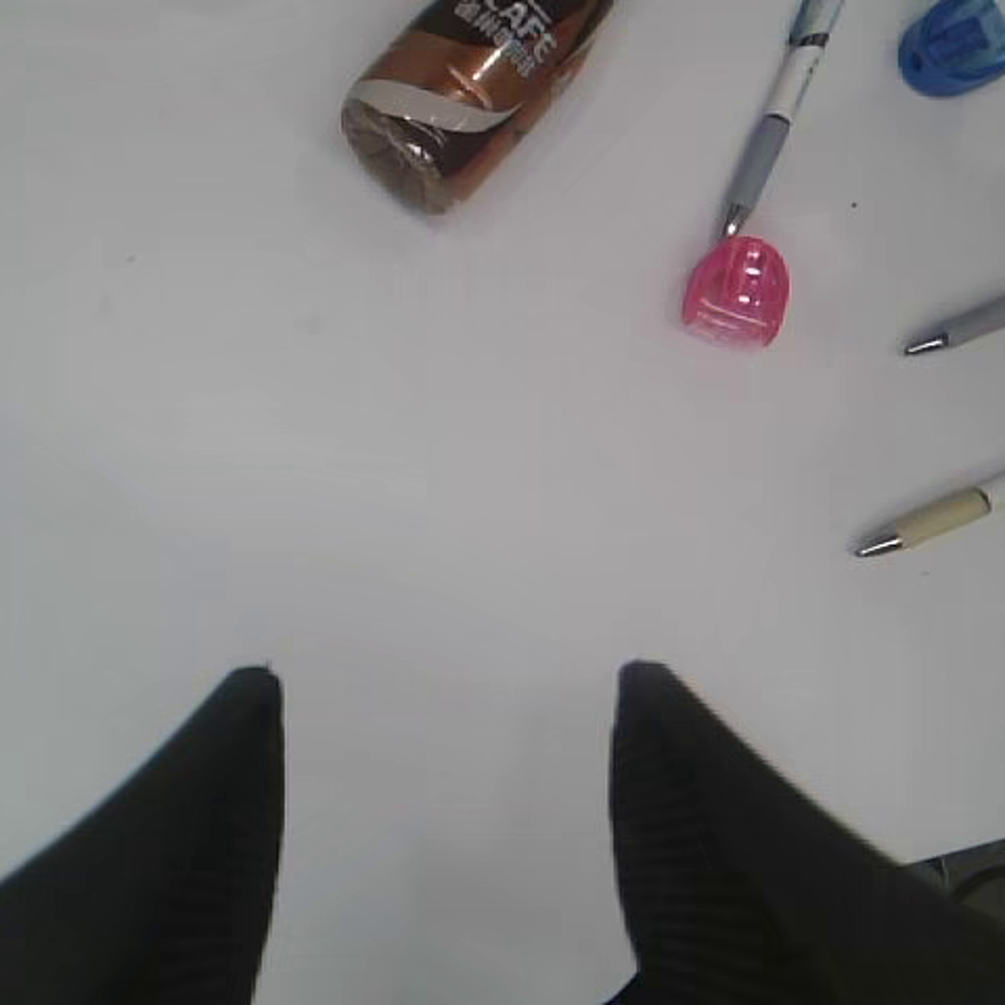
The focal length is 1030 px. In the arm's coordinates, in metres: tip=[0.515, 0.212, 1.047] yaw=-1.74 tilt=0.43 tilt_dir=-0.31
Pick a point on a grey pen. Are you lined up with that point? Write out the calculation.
Grey pen: at (742, 197)
Going straight down, the gripper lands at: (390, 590)
Error right in the image: about 0.137 m
Error up in the image: about 0.157 m
Image right, in the arm's axes = (cos(yaw), sin(yaw)) = (cos(-1.74), sin(-1.74)) = (-0.168, -0.986)
Image up, in the arm's axes = (-sin(yaw), cos(yaw)) = (0.986, -0.168)
Move = error right * image right + error up * image up = 0.137 * (-0.168, -0.986) + 0.157 * (0.986, -0.168) = (0.132, -0.161) m
Goal = tip + move = (0.515, 0.212) + (0.132, -0.161) = (0.647, 0.051) m
Distance to move = sqrt(0.132^2 + (-0.161)^2) = 0.208 m
Lined up (within 0.02 m)? 0.208 >= 0.02, so no
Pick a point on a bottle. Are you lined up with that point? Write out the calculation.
Bottle: at (476, 72)
Going straight down, the gripper lands at: (390, 590)
Error right in the image: about 0.026 m
Error up in the image: about 0.182 m
Image right, in the arm's axes = (cos(yaw), sin(yaw)) = (cos(-1.74), sin(-1.74)) = (-0.168, -0.986)
Image up, in the arm's axes = (-sin(yaw), cos(yaw)) = (0.986, -0.168)
Move = error right * image right + error up * image up = 0.026 * (-0.168, -0.986) + 0.182 * (0.986, -0.168) = (0.175, -0.056) m
Goal = tip + move = (0.515, 0.212) + (0.175, -0.056) = (0.690, 0.156) m
Distance to move = sqrt(0.175^2 + (-0.056)^2) = 0.184 m
Lined up (within 0.02 m)? 0.184 >= 0.02, so no
